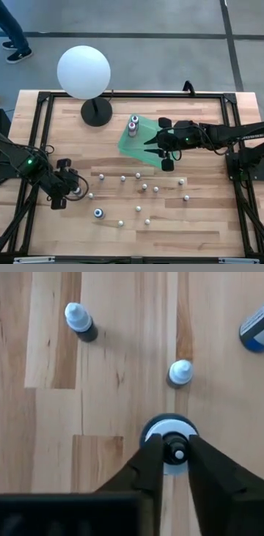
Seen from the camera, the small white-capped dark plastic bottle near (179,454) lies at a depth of 0.10 metres.
